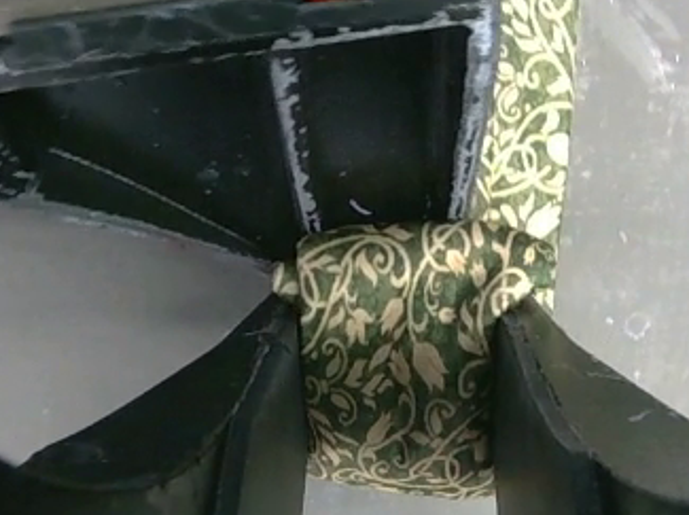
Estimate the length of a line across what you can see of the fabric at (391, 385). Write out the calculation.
Actual span ≈ 4.3 cm
Edges: (373, 486), (422, 225)
Span in pixels = √((422 - 373)² + (486 - 225)²) = 266 px
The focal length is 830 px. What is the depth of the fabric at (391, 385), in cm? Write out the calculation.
Distance from the camera = focal length · actual span / span in pixels = 830 · 4.3 / 266 = 13.4 cm
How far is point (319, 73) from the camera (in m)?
0.10
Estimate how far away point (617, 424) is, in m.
0.08
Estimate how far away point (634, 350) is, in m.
0.17
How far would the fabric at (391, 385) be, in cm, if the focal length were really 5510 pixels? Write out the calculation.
Distance from the camera = focal length · actual span / span in pixels = 5510 · 4.3 / 266 = 89.1 cm
